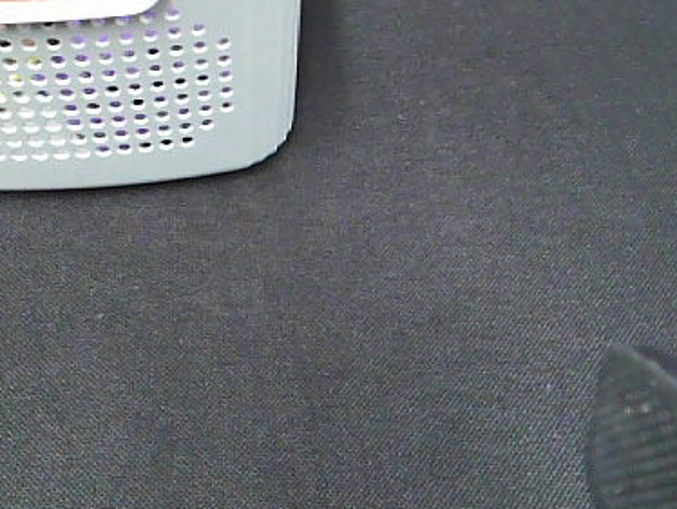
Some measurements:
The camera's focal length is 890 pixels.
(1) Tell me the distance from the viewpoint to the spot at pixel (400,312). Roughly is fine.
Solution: approximately 16 in
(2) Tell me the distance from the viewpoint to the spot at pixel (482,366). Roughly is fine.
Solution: approximately 15 in
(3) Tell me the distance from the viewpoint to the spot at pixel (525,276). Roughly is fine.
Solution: approximately 16 in
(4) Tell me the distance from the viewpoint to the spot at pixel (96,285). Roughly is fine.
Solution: approximately 16 in
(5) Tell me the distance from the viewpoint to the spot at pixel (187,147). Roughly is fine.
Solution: approximately 16 in
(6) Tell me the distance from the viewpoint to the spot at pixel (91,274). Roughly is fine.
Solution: approximately 16 in
